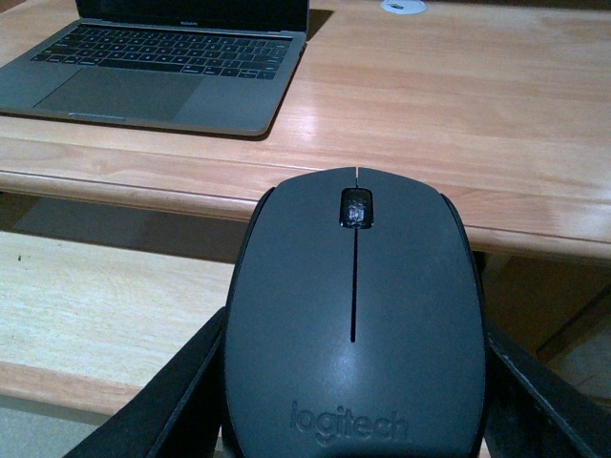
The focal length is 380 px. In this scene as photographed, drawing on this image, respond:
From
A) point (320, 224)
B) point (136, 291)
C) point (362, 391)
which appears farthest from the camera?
point (136, 291)

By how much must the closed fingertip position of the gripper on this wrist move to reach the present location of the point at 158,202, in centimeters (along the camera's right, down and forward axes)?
(-11.9, -4.6, 18.7)

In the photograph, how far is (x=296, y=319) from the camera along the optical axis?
0.08 metres

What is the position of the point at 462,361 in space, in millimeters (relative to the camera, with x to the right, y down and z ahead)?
(31, 25, 75)

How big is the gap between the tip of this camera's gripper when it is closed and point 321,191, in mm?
34

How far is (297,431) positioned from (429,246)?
4.9 centimetres

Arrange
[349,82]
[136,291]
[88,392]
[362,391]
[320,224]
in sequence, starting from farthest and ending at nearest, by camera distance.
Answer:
[349,82] → [136,291] → [88,392] → [320,224] → [362,391]

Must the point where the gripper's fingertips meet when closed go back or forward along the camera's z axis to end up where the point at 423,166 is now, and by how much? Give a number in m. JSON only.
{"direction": "forward", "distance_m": 0.197}

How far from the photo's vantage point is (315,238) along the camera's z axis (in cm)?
9.0

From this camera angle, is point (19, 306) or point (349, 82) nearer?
point (19, 306)

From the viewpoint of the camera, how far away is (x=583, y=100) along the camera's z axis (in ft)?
1.19

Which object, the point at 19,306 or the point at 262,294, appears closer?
the point at 262,294

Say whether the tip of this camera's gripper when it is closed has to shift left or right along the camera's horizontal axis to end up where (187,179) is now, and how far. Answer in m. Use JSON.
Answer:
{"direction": "left", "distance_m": 0.098}

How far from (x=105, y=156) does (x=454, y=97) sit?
32.3 cm

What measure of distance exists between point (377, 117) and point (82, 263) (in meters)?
0.29

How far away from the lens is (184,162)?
0.30 metres

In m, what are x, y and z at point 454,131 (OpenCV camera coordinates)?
(0.130, -0.089, 0.329)

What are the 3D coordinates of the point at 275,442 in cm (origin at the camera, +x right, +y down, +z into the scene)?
(-0.5, 3.7, 6.8)

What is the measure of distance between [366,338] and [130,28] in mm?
543

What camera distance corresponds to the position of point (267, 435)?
0.07m

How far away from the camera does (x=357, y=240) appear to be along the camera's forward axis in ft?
0.29

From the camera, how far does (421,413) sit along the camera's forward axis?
69 millimetres

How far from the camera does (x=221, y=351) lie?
7.9 centimetres

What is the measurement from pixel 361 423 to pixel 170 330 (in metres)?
0.25

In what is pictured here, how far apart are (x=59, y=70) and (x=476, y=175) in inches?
16.98

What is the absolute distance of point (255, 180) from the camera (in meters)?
0.29

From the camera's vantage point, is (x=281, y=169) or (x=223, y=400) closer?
(x=223, y=400)
